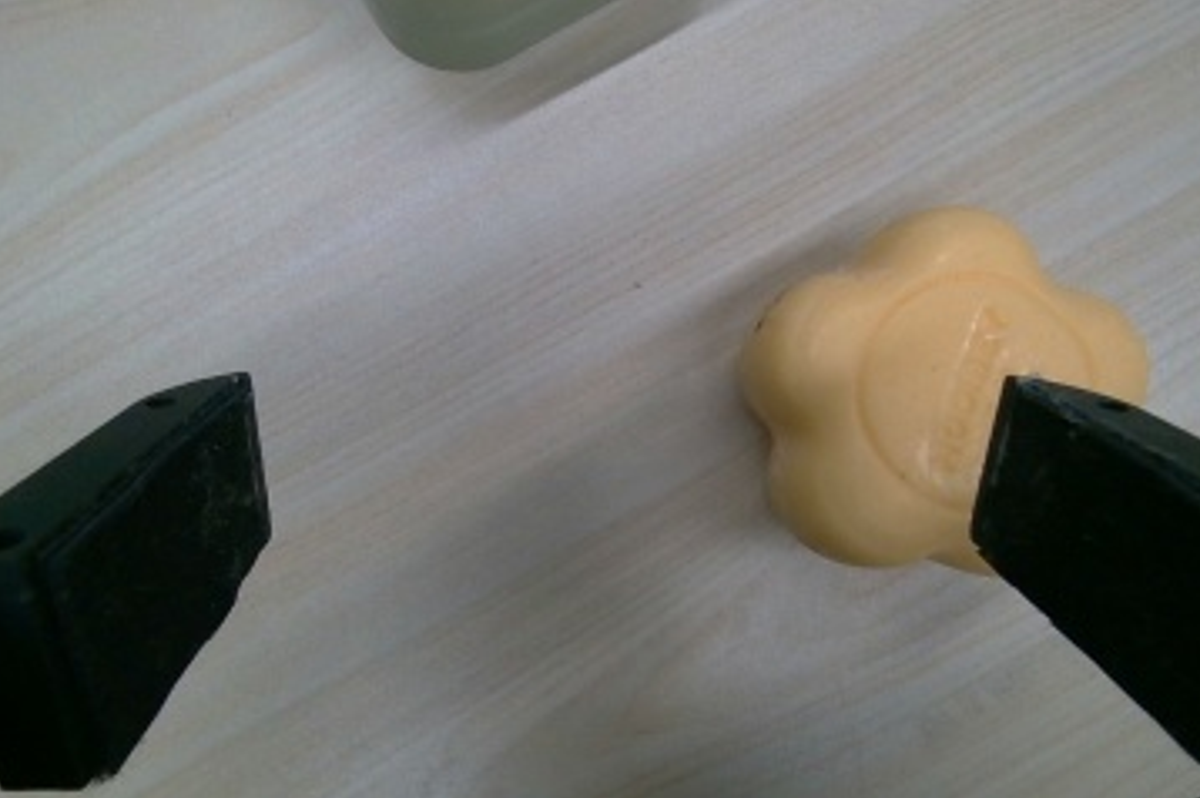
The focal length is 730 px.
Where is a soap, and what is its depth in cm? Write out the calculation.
Pixel: (883, 353)
Edge pixels: (798, 533), (1037, 261)
Apparent size = sqrt((1037 - 798)**2 + (533 - 261)**2) = 362 px
Physical size ~ 6.0 cm
Distance = focal length * physical size / apparent size = 730 * 6.0 / 362 = 12.1 cm
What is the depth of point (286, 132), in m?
0.15
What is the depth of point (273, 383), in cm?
15.0
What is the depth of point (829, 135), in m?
0.16
